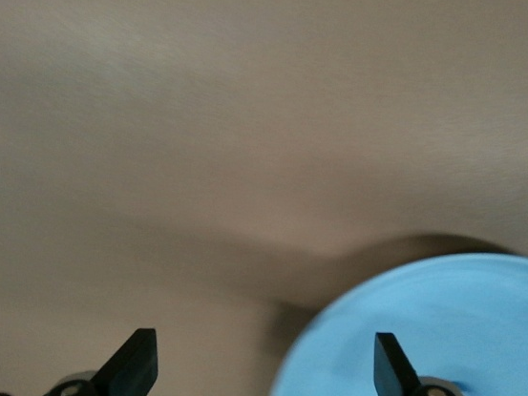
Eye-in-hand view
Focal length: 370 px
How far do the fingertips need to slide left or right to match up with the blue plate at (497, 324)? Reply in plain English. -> 12.0 centimetres right to line up with the blue plate.
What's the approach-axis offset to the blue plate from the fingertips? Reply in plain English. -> Something like 3.0 centimetres.
